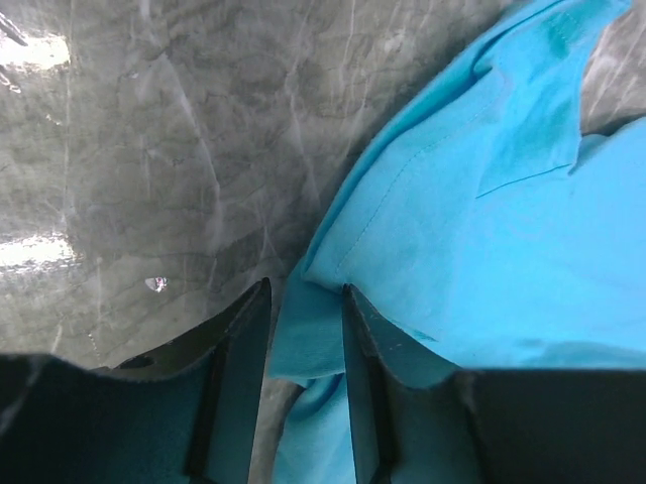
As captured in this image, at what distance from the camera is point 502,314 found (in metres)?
0.23

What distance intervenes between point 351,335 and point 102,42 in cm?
10.5

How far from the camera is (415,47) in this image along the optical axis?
143 mm

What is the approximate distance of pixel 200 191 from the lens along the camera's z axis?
0.13 m

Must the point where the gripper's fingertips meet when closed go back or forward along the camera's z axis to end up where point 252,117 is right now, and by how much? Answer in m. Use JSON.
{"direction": "back", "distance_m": 0.019}

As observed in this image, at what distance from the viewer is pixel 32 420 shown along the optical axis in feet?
0.11

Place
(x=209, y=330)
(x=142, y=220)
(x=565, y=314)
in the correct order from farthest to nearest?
(x=565, y=314)
(x=142, y=220)
(x=209, y=330)

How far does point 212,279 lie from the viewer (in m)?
0.15

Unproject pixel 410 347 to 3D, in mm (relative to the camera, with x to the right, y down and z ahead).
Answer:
(19, 22, 86)

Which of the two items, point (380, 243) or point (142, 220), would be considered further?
point (380, 243)

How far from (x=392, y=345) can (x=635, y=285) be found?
0.28m

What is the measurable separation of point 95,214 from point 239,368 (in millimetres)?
70

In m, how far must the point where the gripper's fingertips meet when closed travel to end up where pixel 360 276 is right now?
0.02

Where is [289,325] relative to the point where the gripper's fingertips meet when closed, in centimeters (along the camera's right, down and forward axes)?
(-0.7, 1.5, 0.9)

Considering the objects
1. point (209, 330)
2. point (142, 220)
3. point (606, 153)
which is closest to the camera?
point (209, 330)

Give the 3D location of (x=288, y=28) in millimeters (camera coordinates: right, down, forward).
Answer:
(-10, -68, 123)

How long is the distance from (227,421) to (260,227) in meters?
0.08

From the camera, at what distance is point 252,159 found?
0.445 feet

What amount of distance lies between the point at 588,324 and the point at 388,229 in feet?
0.69

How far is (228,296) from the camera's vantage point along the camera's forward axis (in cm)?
15.3

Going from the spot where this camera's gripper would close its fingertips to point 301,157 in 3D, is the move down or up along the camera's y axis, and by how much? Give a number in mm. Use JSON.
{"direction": "up", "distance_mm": 49}

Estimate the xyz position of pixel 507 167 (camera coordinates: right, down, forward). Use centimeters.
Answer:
(8.1, -3.3, 17.1)

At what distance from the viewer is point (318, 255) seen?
0.15 m

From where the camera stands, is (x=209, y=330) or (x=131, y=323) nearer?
(x=209, y=330)

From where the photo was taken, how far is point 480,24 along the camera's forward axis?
149 mm

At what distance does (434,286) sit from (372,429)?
0.396ft

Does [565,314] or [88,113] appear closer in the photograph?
[88,113]
